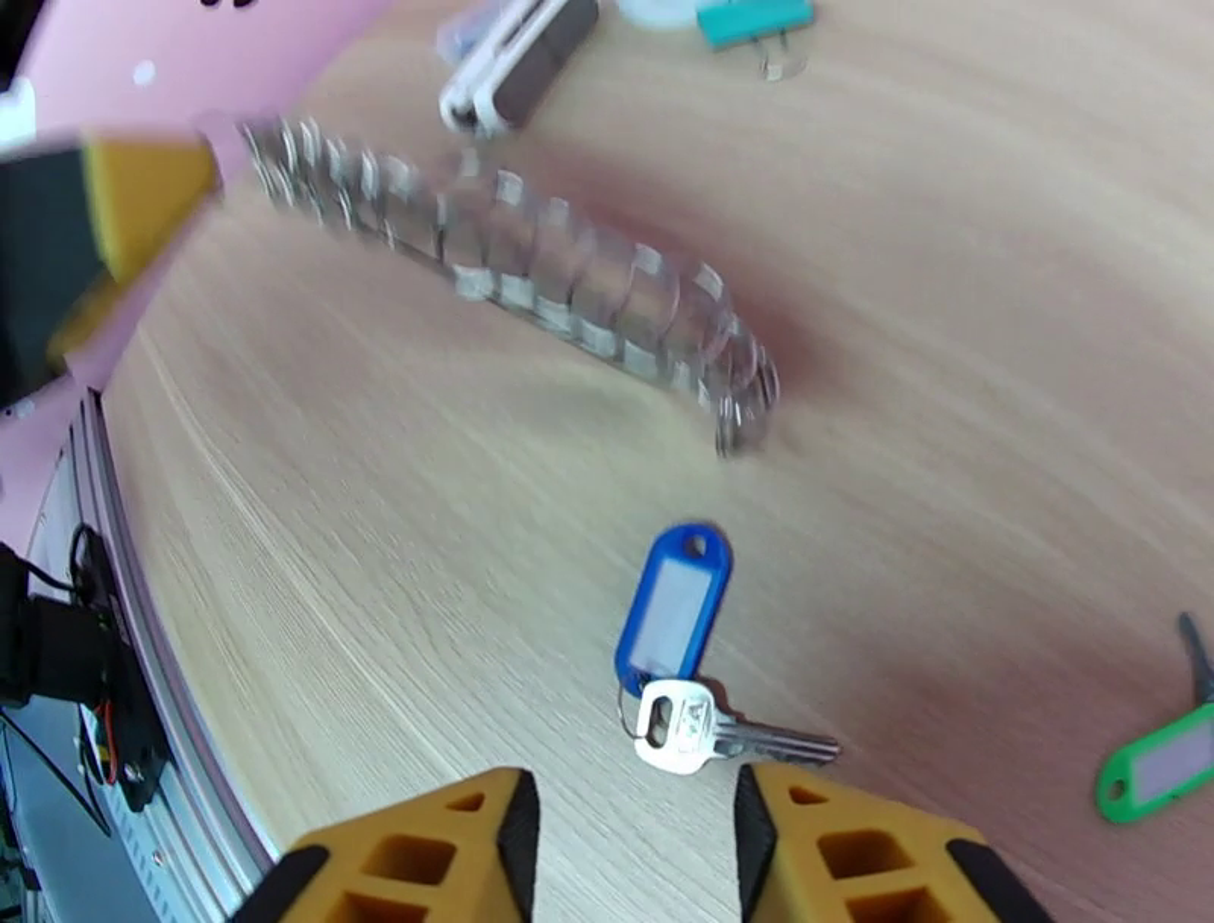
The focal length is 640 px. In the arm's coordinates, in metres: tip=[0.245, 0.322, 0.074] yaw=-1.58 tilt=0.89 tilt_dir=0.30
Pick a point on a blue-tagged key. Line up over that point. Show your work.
Blue-tagged key: at (674, 606)
Going straight down, the gripper lands at: (736, 756)
Error right in the picture ~ -0.015 m
Error up in the picture ~ 0.041 m
Picture right, in the arm's axes = (cos(yaw), sin(yaw)) = (cos(-1.58), sin(-1.58)) = (-0.009, -1.000)
Picture up, in the arm's axes = (-sin(yaw), cos(yaw)) = (1.000, -0.009)
Move = error right * picture right + error up * picture up = -0.015 * (-0.009, -1.000) + 0.041 * (1.000, -0.009) = (0.041, 0.015) m
Goal = tip + move = (0.245, 0.322) + (0.041, 0.015) = (0.286, 0.337) m
Distance to move = sqrt(0.041**2 + 0.015**2) = 0.044 m
Lined up before moving (within 0.02 m)? 0.044 >= 0.02, so no
